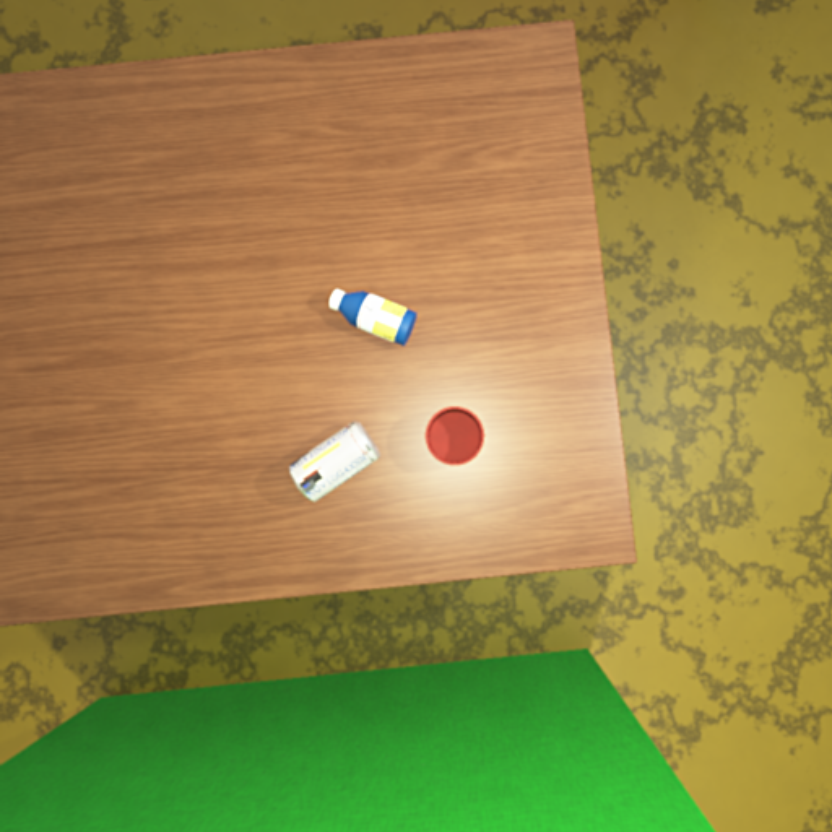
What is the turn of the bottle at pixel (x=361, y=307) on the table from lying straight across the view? 22 deg
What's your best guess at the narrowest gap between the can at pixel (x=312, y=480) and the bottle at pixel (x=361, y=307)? 13.1 centimetres
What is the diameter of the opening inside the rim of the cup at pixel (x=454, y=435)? 7.8 centimetres
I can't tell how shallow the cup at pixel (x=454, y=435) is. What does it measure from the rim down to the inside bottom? 5.7 centimetres
